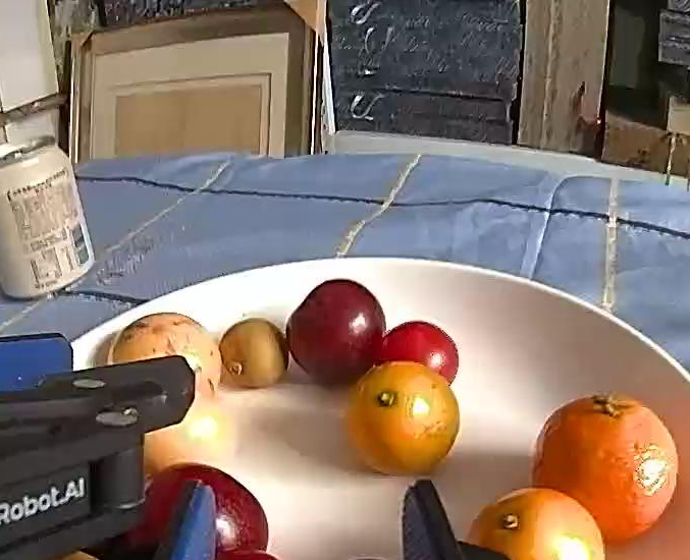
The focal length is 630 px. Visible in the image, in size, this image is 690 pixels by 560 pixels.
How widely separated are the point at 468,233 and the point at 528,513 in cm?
26.5

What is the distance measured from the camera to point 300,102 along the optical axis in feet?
4.012

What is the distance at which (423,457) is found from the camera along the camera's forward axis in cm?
19.5

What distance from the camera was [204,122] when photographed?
1.294 m

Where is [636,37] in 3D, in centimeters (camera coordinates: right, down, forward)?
(59.3, -50.4, 111.1)

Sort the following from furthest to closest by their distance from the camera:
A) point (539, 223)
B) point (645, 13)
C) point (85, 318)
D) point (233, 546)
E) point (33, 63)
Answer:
point (33, 63)
point (645, 13)
point (539, 223)
point (85, 318)
point (233, 546)

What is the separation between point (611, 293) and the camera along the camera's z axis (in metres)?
0.318

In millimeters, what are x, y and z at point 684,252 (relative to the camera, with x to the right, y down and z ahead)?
(215, -22, 355)

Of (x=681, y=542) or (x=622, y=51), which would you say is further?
(x=622, y=51)

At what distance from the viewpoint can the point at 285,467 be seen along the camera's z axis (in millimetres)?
216

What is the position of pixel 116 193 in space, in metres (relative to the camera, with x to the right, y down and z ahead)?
(-0.192, -0.076, 0.504)

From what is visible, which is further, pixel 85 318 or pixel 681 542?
pixel 85 318

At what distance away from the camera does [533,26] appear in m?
1.110

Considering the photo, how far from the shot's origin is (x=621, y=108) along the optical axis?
1.149m

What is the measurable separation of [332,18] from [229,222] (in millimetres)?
957

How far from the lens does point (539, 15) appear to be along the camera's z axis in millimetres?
1096

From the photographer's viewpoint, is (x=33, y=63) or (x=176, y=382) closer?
(x=176, y=382)

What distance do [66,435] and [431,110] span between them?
4.101 feet

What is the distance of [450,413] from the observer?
19.9cm

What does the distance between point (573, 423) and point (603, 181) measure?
32.3cm

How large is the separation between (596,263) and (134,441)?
1.027ft

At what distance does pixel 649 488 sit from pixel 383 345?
0.369ft

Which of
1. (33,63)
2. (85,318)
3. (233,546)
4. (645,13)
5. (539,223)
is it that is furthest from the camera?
(33,63)
